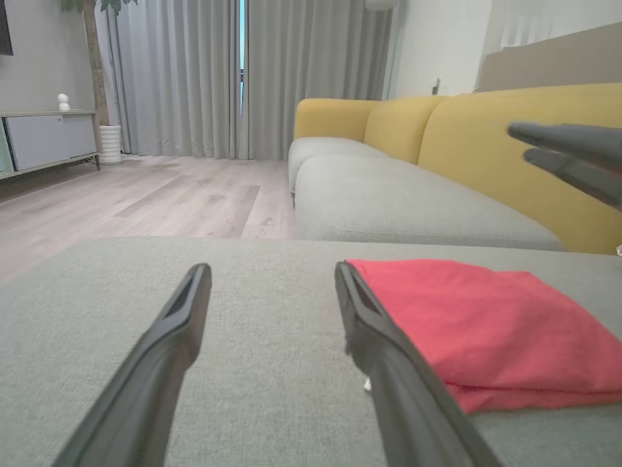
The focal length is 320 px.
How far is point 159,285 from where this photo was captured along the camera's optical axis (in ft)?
1.075

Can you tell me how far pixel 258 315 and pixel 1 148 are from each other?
7.233 feet

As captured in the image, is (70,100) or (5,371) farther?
(70,100)

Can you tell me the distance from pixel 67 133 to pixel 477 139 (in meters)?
2.576

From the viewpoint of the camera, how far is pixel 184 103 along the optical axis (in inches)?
135.14

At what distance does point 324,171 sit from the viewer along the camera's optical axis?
3.897ft

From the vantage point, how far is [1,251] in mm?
1101

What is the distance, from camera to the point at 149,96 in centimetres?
337.2

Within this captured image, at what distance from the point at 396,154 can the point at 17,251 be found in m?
1.932

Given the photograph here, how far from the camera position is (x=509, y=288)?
0.288 metres

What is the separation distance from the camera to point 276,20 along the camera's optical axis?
3.242 m

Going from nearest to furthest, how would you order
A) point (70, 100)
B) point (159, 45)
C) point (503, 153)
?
point (503, 153)
point (70, 100)
point (159, 45)

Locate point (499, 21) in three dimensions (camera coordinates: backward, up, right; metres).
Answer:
(-1.689, 1.055, 0.937)

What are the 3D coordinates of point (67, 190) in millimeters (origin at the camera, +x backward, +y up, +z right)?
(-1949, 299, -1645)

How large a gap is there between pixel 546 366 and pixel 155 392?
271 mm

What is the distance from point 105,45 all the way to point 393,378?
4303mm

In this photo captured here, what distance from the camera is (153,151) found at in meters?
3.562

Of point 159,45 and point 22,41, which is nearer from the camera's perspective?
point 22,41

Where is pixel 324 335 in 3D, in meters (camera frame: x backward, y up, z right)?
(-0.275, -0.088, 0.012)

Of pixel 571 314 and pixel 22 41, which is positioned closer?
pixel 571 314

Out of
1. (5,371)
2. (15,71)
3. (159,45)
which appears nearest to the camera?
(5,371)

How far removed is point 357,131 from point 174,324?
2.872 m

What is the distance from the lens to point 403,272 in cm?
31.1
